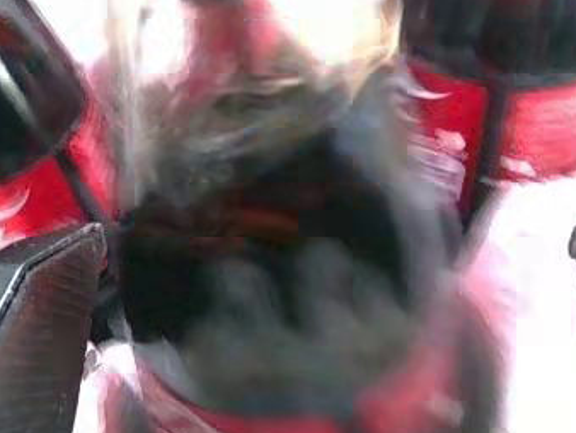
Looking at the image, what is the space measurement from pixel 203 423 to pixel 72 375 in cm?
1.9

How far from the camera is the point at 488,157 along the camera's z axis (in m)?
0.142

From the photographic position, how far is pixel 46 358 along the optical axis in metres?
0.078

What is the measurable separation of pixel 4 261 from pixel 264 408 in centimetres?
3.7

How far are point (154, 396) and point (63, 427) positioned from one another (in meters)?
0.014

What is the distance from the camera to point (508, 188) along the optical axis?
145 millimetres

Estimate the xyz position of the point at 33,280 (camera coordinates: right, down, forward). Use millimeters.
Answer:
(-29, 7, 74)

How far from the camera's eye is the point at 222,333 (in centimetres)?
8.4

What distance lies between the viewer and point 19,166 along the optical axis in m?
0.118

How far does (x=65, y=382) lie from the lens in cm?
8.4

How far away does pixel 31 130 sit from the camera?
119mm

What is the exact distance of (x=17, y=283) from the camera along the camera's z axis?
0.239 ft

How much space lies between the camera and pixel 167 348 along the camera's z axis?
0.087 metres

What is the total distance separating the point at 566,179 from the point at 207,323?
9.5 centimetres

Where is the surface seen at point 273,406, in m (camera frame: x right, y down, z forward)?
(-0.002, 0.024, 0.086)

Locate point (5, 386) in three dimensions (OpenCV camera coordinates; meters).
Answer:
(-0.029, 0.017, 0.066)
